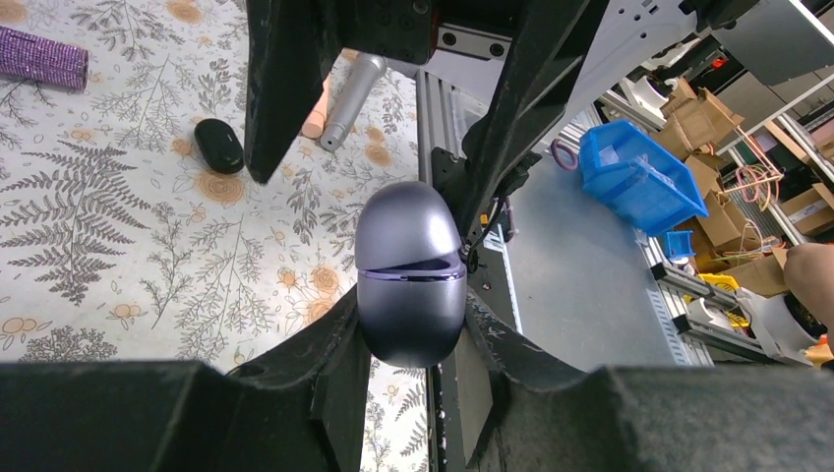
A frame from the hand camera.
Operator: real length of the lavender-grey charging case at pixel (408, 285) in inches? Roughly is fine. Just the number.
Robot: 2
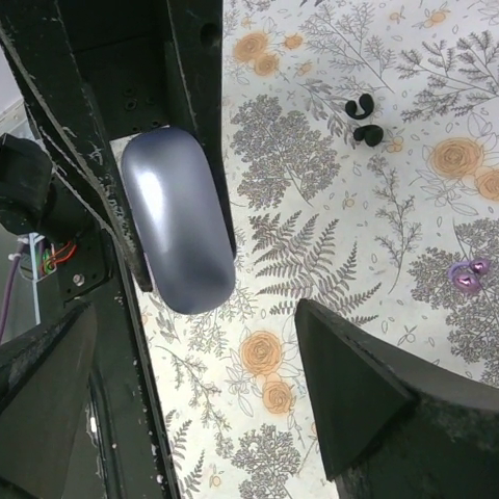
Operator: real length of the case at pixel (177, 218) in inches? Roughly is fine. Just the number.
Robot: 2
